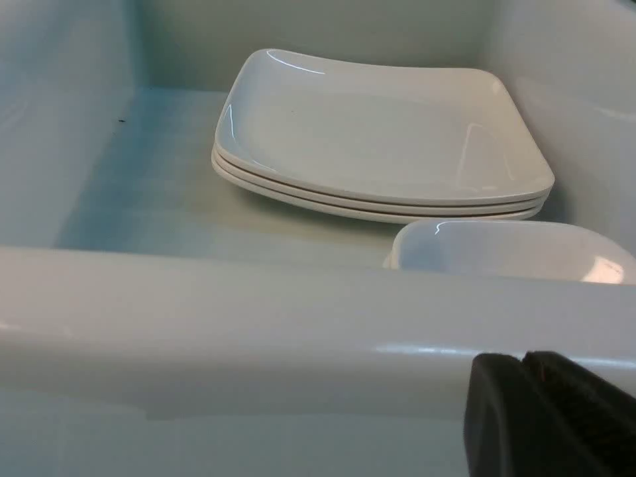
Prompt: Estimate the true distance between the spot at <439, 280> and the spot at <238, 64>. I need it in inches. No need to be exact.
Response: The distance is about 19 in.

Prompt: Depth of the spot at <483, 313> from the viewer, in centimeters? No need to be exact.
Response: 13 cm.

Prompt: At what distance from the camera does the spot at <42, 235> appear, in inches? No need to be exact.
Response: Roughly 14 in.

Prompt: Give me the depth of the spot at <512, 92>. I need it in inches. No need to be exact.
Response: Approximately 21 in.

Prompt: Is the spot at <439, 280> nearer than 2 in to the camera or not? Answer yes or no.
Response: no

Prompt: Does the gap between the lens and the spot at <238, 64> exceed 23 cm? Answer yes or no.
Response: yes

